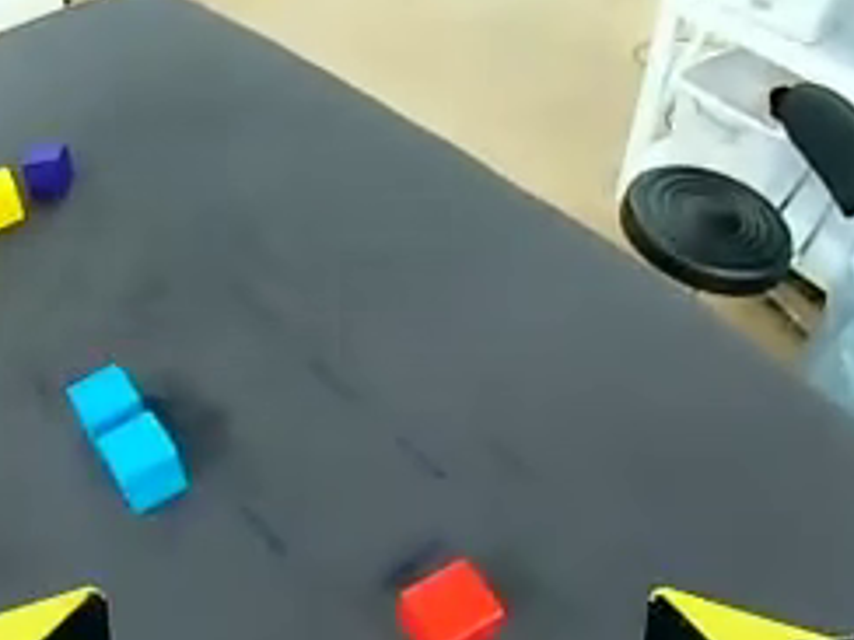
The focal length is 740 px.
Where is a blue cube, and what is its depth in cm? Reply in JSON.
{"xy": [138, 452], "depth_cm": 32.2}
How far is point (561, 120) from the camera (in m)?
2.033
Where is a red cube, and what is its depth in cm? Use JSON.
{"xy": [446, 613], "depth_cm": 27.6}
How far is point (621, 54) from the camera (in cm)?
238.5
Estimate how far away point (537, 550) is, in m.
0.330
